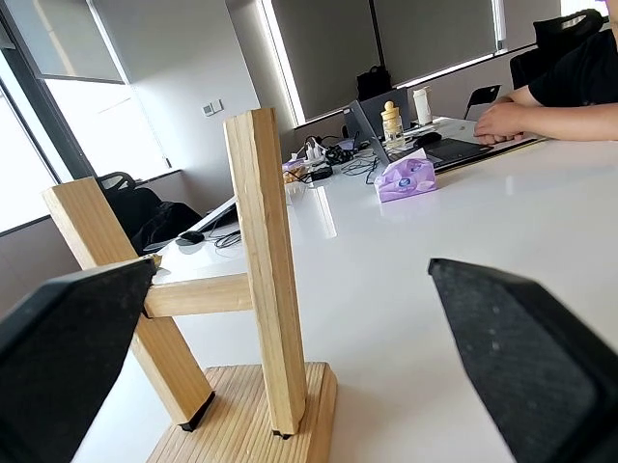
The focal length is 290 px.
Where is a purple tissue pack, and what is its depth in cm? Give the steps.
Position in the image: (406, 177)
Edge pixels: (399, 160), (410, 195)
Span in pixels = sqrt((410 - 399)^2 + (195 - 160)^2) = 37 px
True span ≈ 8.4 cm
Distance = focal length * true span / span in pixels = 290 * 8.4 / 37 = 65.8 cm
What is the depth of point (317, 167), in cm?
140.8
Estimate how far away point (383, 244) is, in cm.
48.0
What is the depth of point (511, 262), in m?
0.329
